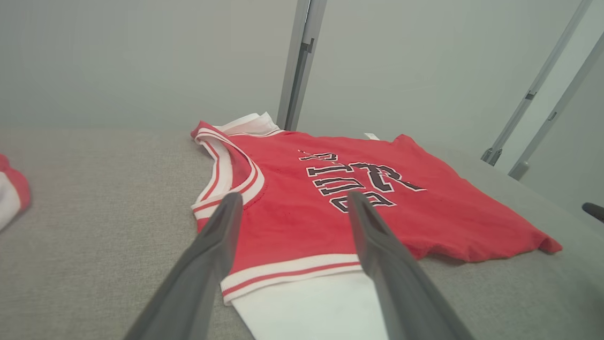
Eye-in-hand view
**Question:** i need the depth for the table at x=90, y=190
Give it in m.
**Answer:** 0.235 m

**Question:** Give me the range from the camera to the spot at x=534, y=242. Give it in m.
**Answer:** 0.298 m

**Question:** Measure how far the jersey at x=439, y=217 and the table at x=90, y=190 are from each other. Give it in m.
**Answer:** 0.362 m

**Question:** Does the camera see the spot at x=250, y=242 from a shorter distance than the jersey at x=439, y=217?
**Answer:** yes

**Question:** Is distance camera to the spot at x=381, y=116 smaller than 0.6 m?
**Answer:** no

